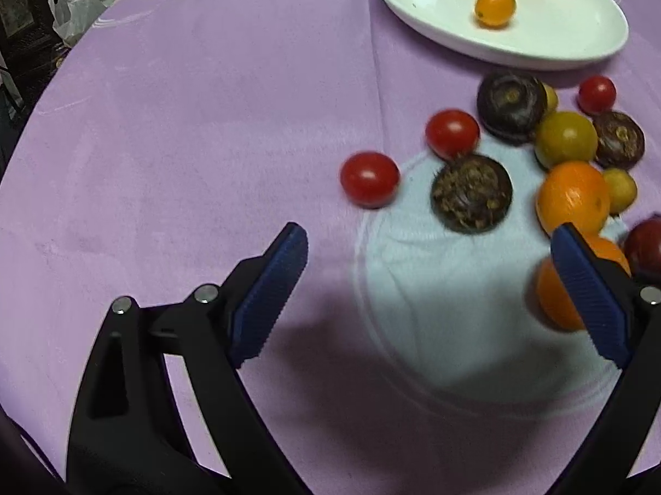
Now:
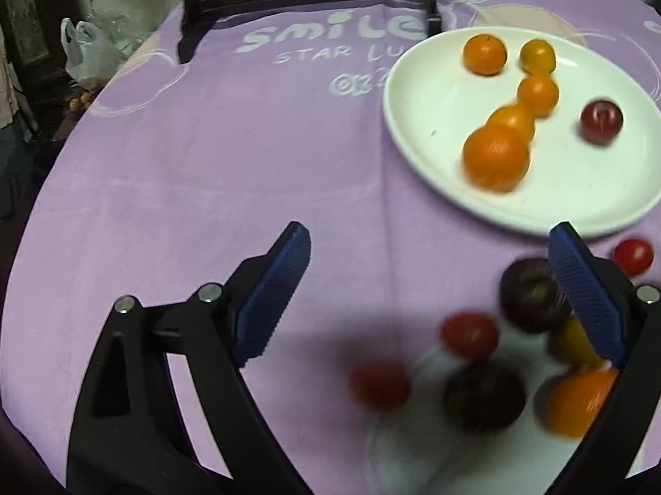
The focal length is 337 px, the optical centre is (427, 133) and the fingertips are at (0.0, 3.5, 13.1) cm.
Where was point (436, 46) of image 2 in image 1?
out of view
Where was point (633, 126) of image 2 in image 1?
[588, 7]
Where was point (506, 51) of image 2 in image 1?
out of view
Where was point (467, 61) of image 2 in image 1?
out of view
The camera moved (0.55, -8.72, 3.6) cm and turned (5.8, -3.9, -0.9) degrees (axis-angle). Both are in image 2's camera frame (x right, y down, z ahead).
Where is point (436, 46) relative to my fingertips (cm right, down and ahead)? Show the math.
In image 1: out of view, so can't triangulate
Estimated depth ≈ 32.8 cm
Right of the camera ≈ 1.0 cm
Down from the camera ≈ -8.7 cm
From the fingertips = (right, down, depth) - fingertips = (1.0, -8.7, 32.8) - (0.0, 3.5, 13.1) = (1.0, -12.2, 19.7) cm
Between the fingers? no
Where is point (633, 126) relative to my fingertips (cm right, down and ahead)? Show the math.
In image 1: (588, 7)
Lens distortion: too large to triangulate
Estimated depth ≈ 28.0 cm
Right of the camera ≈ 19.9 cm
Down from the camera ≈ -0.7 cm
From the fingertips = (right, down, depth) - fingertips = (19.9, -0.7, 28.0) - (0.0, 3.5, 13.1) = (19.9, -4.2, 14.9) cm
Between the fingers? no
